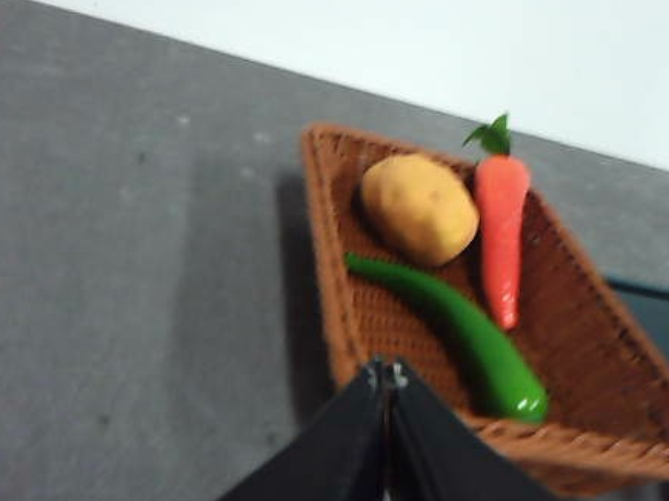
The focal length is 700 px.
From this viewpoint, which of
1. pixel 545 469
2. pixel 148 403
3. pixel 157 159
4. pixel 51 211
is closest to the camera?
pixel 545 469

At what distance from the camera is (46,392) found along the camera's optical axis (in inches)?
12.13

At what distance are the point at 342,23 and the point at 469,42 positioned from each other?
0.152m

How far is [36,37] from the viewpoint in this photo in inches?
24.65

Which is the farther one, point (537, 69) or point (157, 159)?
point (537, 69)

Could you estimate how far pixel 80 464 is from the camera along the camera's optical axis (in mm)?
284

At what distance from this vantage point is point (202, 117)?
23.52 inches

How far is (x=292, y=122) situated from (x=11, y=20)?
0.853ft

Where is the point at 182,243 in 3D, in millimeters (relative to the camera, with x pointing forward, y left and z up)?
(431, 92, 4)

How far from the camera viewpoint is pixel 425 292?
40.8 centimetres

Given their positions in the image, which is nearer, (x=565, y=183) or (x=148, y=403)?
(x=148, y=403)

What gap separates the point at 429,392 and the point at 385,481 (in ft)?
0.060

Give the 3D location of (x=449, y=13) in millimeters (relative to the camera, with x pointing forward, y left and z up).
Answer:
(770, -129, 266)

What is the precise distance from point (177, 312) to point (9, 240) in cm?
9.8

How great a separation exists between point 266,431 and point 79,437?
0.078 metres

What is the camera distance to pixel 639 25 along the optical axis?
810mm

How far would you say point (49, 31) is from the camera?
0.649m

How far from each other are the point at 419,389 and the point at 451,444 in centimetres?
2.1

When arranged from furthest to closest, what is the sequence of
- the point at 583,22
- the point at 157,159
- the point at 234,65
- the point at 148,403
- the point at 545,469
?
the point at 583,22 → the point at 234,65 → the point at 157,159 → the point at 148,403 → the point at 545,469

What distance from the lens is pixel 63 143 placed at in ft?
1.603

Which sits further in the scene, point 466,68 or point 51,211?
point 466,68

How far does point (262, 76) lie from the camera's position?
73.3 cm

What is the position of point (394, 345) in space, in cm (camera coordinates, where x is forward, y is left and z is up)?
(39.1, -3.4, -5.3)
